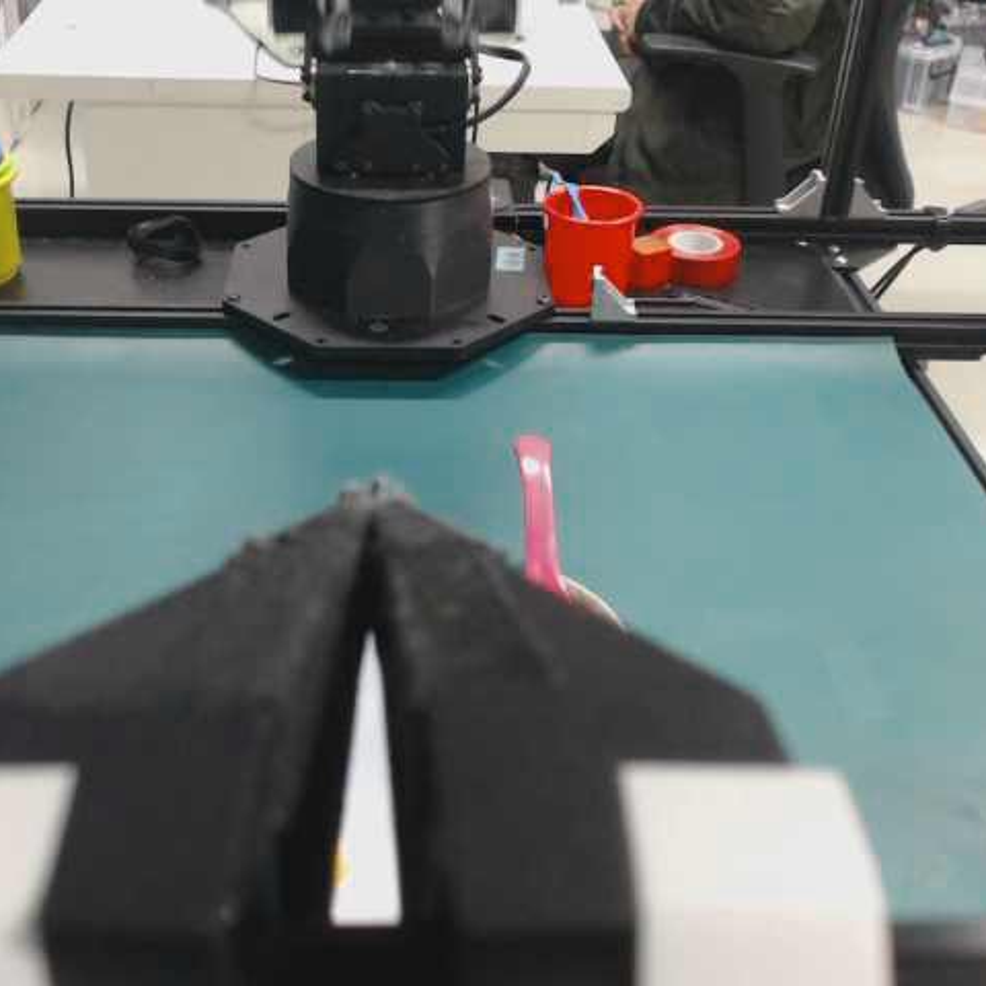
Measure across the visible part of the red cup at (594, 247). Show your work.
True size ≈ 5.4 cm
Edges: (545, 247), (631, 247)
Size in pixels = 631 − 545 = 86 px
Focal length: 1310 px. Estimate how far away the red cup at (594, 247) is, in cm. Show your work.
Distance = focal length × true size / size in pixels = 1310 × 5.4 / 86 = 82.3 cm
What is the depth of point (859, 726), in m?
0.528
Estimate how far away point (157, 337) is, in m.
0.795
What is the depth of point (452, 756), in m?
0.066
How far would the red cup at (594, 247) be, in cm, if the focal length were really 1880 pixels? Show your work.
Distance = focal length × true size / size in pixels = 1880 × 5.4 / 86 = 118.0 cm
